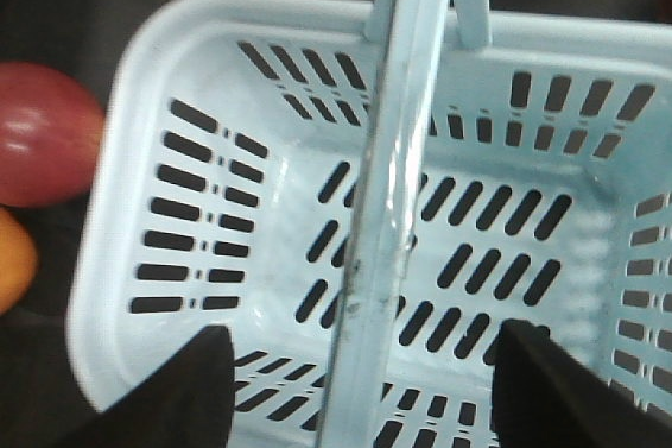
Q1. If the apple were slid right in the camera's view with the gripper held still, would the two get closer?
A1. Yes

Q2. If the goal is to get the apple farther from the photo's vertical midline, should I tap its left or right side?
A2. Right

